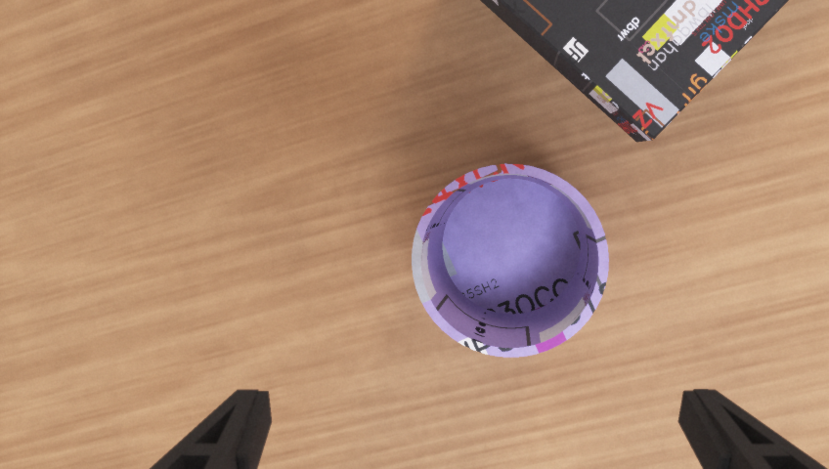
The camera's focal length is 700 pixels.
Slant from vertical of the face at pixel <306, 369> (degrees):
90°
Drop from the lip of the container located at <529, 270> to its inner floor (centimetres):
3.8cm
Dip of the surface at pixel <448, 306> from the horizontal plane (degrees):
86°
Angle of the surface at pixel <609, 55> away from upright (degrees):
90°
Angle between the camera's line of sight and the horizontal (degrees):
79°
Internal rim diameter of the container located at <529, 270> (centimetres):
5.7cm
